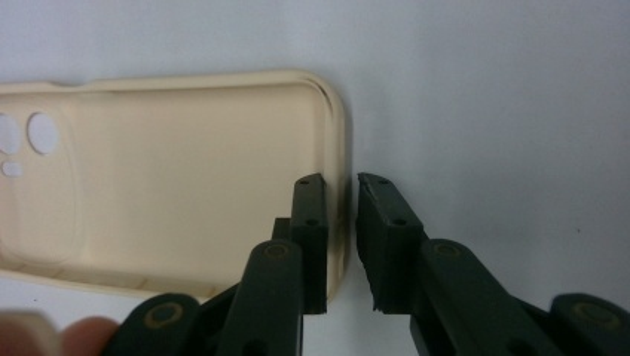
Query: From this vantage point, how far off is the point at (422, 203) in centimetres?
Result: about 10.4 centimetres
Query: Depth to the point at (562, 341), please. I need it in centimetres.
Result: about 5.1 centimetres
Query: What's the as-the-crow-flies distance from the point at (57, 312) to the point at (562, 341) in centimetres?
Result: about 19.6 centimetres
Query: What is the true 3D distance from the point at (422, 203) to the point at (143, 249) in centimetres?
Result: about 11.1 centimetres
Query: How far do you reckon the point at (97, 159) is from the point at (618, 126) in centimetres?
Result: about 17.7 centimetres
